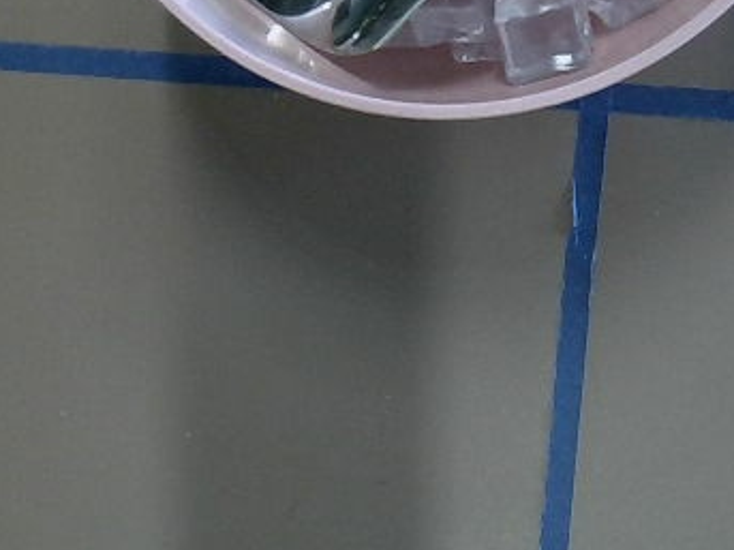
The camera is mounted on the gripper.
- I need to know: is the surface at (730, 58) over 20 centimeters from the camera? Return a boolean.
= true
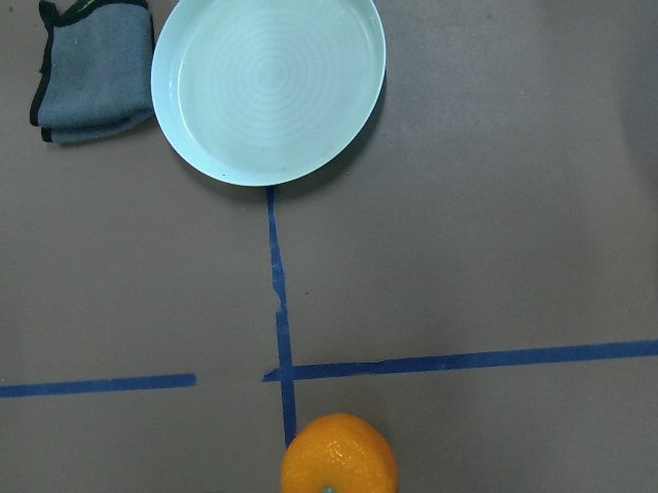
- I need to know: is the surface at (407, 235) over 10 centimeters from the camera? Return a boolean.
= true
